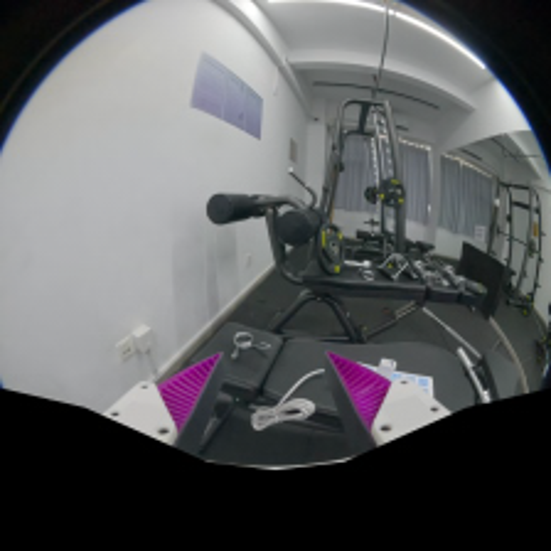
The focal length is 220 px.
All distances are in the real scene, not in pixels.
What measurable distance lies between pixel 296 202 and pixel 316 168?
311.6cm

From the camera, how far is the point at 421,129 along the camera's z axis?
284.2 cm

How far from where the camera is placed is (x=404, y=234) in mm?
2090

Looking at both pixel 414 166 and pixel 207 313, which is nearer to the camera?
pixel 207 313

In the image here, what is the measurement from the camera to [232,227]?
1.55 metres

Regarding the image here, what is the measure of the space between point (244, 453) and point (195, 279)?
99.4 centimetres

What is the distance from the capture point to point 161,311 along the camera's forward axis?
0.96 meters

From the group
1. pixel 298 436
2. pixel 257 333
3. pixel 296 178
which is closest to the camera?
pixel 257 333

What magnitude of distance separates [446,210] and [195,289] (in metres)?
5.11

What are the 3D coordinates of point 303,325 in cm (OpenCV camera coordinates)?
(22.0, 40.3, 165.5)

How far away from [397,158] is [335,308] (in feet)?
6.05

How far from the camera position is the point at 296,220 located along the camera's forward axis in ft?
2.63

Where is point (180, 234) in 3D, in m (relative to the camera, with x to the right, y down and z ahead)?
(-0.492, -0.206, 1.027)

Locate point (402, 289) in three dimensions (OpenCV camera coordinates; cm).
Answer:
(62.3, 7.0, 93.0)

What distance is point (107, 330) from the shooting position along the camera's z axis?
0.63 m

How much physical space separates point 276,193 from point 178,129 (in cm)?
167.4

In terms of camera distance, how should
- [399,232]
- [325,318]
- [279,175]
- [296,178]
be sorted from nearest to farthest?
[296,178] < [325,318] < [399,232] < [279,175]

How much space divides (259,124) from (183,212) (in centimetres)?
120.4

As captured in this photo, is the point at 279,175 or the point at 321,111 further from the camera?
the point at 321,111

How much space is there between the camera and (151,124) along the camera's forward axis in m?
0.62

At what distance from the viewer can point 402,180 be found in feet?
6.12

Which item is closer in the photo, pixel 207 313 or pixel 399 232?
pixel 207 313

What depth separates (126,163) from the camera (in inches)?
23.33
